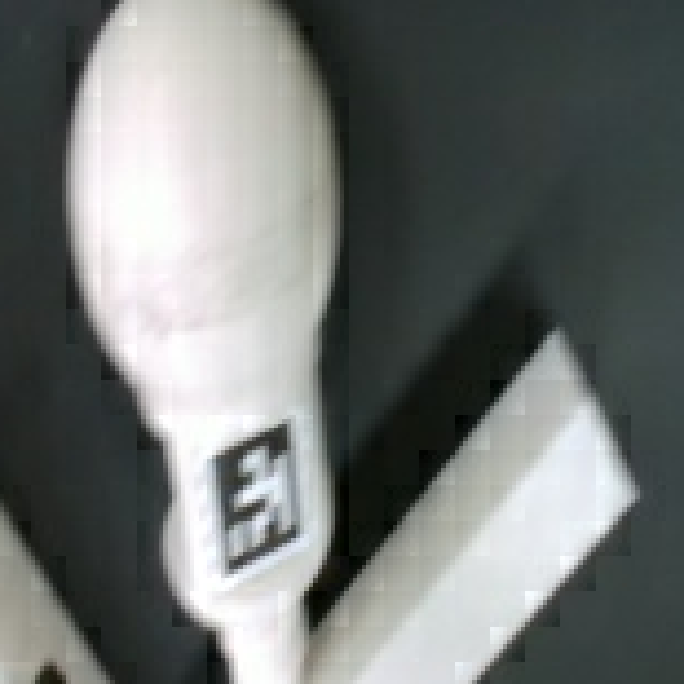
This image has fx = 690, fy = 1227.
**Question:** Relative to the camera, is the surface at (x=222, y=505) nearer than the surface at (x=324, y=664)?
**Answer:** yes

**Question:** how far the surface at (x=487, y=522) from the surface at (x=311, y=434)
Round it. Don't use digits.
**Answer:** five centimetres

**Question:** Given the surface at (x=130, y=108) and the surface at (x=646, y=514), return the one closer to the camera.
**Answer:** the surface at (x=130, y=108)

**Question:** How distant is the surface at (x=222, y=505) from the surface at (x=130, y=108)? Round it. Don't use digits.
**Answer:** six centimetres

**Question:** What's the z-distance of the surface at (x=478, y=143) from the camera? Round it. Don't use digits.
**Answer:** nineteen centimetres

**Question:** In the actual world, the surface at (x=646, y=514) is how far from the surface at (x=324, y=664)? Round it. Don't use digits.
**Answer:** ten centimetres

